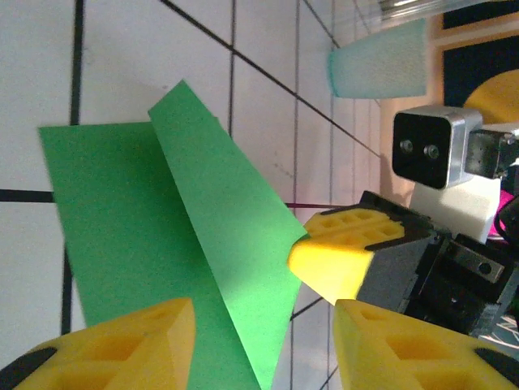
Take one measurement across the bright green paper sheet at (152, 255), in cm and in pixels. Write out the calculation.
Physical span: about 9.5 cm
Edges: (75, 276), (292, 217)
Span in the image = sqrt((292 - 75)^2 + (276 - 217)^2) = 225 px
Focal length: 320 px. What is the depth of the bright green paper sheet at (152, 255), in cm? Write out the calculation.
Depth = focal length * physical span / span in the image = 320 * 9.5 / 225 = 13.5 cm
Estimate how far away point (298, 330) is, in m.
0.299
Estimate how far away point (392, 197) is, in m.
0.675
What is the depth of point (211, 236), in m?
0.140
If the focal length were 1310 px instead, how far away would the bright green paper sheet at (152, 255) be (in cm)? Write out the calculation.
Depth = focal length * physical span / span in the image = 1310 * 9.5 / 225 = 55.3 cm
